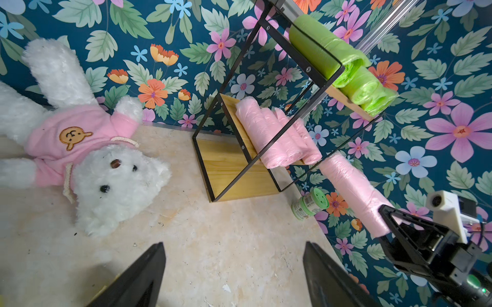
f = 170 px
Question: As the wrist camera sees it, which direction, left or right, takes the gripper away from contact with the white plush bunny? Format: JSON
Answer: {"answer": "right"}

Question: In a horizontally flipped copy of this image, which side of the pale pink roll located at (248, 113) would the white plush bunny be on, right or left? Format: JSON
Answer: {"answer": "right"}

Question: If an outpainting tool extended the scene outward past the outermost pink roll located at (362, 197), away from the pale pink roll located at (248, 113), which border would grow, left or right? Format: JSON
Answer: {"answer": "right"}

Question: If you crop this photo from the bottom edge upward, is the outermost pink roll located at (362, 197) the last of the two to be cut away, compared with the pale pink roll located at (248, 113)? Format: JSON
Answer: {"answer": "no"}

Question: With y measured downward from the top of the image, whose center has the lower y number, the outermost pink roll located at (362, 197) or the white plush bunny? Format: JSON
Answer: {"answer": "the white plush bunny"}

